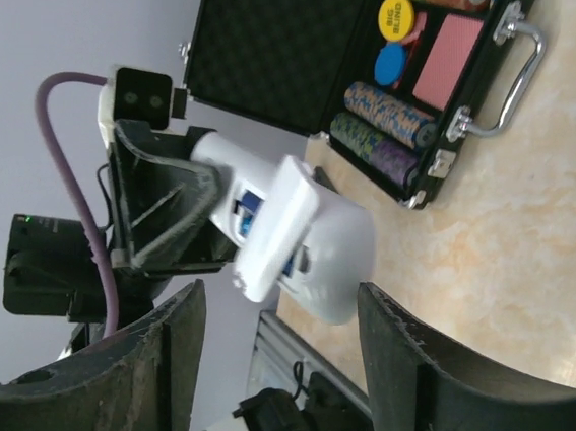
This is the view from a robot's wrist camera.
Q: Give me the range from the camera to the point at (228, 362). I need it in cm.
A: 82.8 centimeters
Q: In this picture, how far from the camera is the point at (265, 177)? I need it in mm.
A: 192 millimeters
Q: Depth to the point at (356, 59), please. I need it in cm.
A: 58.9 centimeters
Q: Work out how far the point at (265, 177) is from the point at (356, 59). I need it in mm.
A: 452 millimeters
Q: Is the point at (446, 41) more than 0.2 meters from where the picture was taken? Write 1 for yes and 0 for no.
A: 1
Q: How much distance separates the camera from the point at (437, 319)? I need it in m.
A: 0.468 meters
